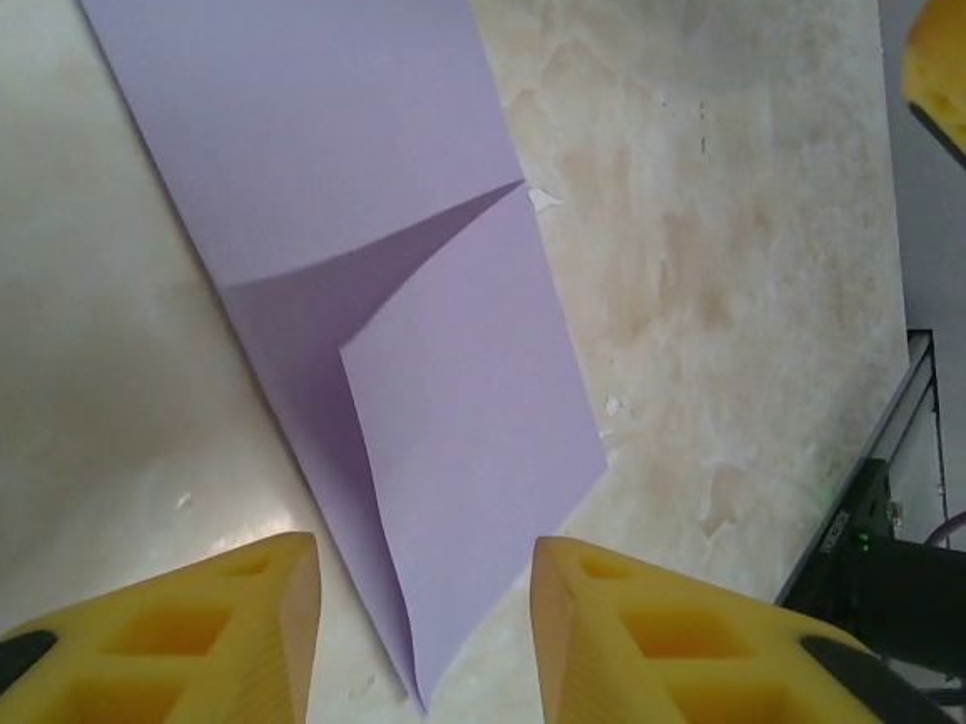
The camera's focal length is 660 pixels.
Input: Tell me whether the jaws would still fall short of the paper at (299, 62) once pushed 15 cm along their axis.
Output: no
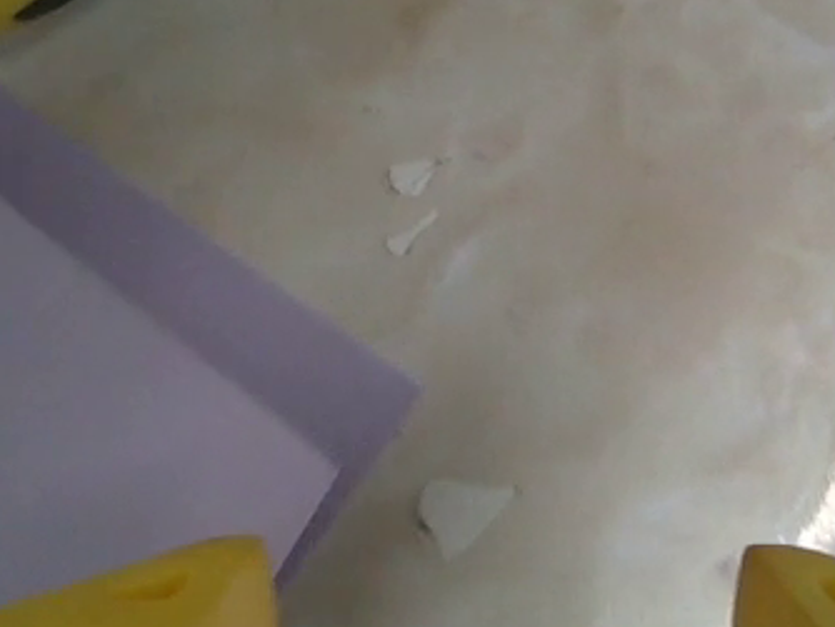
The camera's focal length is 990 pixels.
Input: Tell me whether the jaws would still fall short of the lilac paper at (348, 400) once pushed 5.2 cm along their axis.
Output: yes
